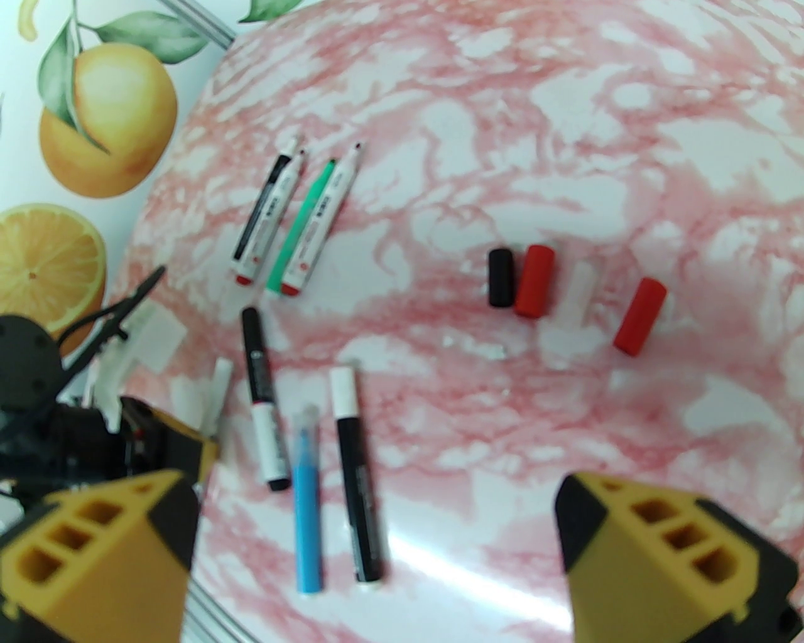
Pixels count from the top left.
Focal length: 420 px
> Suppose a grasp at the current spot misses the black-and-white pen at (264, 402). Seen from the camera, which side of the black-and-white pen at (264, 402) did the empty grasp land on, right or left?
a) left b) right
b
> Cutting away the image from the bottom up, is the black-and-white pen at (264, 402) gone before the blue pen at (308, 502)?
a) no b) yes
a
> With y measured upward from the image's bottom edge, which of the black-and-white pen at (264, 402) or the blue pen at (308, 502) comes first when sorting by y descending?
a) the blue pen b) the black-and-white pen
b
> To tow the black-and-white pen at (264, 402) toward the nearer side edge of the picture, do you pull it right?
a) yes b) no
b
